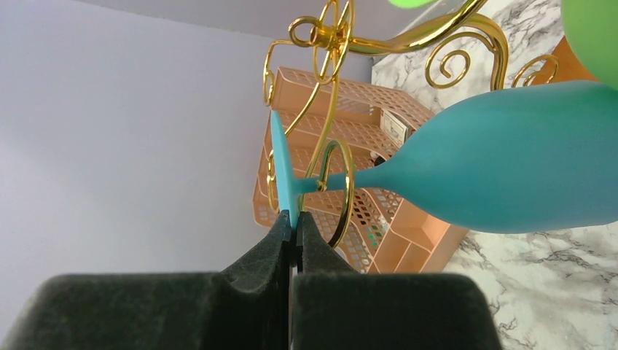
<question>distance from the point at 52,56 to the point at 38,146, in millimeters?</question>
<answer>I'd say 188mm.</answer>
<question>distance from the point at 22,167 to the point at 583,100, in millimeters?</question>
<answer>I'd say 850mm.</answer>
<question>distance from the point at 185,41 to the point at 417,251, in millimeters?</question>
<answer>I'd say 671mm.</answer>
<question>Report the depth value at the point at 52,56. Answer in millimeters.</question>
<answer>Depth: 647mm.</answer>
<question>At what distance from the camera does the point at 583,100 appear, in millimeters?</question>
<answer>143mm.</answer>
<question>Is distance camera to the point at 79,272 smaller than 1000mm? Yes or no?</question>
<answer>Yes.</answer>
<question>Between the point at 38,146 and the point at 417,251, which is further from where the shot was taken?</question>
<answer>My answer is the point at 38,146.</answer>
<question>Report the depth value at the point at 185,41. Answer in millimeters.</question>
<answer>Roughly 727mm.</answer>
